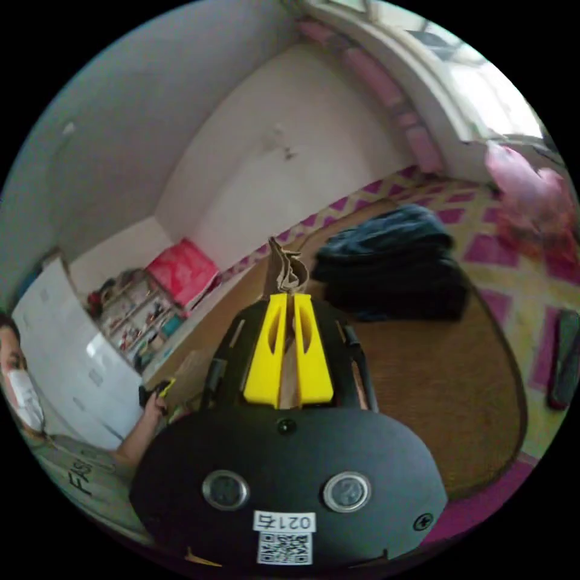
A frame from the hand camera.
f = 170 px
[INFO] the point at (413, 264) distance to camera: 26.3 centimeters.
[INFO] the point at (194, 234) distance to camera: 246.1 centimeters.
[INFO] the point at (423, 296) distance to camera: 26.0 centimeters.
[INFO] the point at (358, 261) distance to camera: 34.3 centimeters.
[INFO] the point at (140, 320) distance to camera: 202.7 centimeters.
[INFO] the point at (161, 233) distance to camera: 264.5 centimeters.
